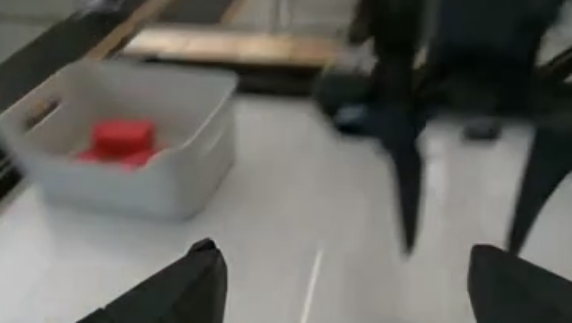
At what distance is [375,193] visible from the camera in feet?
1.639

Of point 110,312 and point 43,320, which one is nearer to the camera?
point 110,312

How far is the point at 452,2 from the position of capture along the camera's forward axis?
0.238 meters

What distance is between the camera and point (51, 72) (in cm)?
275.2

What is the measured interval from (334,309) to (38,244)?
27.3 centimetres

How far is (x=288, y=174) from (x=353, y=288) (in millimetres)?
162

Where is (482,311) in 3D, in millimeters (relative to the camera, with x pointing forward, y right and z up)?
(97, 38, -29)

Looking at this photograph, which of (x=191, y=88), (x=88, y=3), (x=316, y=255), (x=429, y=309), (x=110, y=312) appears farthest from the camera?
(x=88, y=3)

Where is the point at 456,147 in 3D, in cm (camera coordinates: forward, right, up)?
(55.1, 18.5, 1.5)

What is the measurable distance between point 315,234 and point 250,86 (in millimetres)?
279

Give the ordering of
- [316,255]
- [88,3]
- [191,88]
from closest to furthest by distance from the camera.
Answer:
[316,255] → [191,88] → [88,3]

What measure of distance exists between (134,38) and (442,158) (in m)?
0.528

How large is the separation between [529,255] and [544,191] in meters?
0.189

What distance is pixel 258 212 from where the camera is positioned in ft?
1.594

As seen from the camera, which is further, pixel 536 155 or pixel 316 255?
pixel 316 255

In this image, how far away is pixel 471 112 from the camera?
280 mm

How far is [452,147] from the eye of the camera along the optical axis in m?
0.552

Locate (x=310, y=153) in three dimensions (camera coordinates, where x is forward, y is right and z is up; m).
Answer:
(0.558, 0.027, 0.008)

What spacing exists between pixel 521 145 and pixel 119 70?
1.450 feet

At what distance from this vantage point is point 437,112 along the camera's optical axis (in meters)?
0.292

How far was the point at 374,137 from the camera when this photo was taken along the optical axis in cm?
30.2

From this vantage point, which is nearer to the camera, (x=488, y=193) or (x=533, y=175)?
(x=533, y=175)

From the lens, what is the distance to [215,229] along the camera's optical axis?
47.1cm
